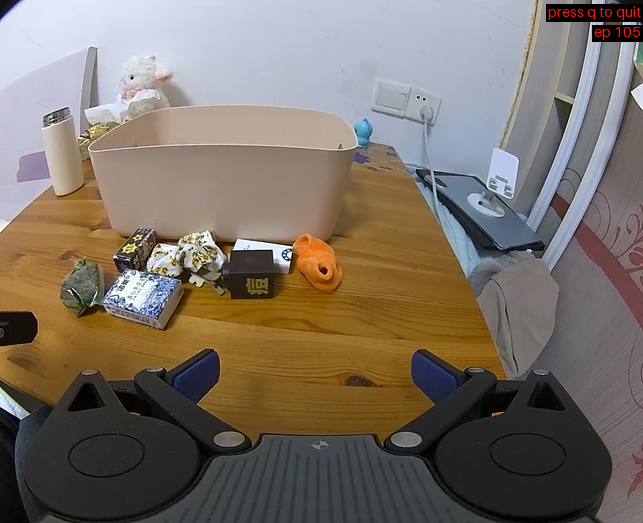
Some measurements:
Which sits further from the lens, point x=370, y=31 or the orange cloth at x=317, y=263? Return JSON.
{"result": "point x=370, y=31"}
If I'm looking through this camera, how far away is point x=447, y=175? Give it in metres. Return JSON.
{"result_m": 0.702}
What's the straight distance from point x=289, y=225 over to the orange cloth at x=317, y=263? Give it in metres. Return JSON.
{"result_m": 0.057}
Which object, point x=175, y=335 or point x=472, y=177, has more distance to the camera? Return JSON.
{"result": "point x=472, y=177"}
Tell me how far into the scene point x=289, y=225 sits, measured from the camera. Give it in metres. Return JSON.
{"result_m": 0.299}
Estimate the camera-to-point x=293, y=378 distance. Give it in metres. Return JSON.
{"result_m": 0.214}
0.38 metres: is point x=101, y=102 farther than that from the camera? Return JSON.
{"result": true}
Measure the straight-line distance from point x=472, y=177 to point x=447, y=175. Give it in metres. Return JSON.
{"result_m": 0.115}
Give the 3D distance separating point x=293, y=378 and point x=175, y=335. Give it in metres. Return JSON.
{"result_m": 0.104}
